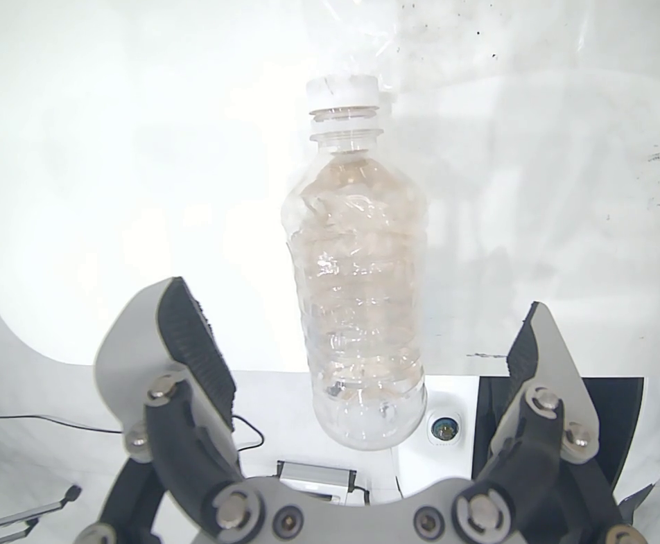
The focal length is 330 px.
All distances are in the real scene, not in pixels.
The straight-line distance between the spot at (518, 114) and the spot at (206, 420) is 0.188 metres.
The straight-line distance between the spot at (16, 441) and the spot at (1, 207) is 1.617 metres.
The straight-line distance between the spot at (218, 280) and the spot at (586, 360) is 0.257 metres.
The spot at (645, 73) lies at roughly 0.142 metres from the camera.
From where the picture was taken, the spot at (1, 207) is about 0.220 metres away.
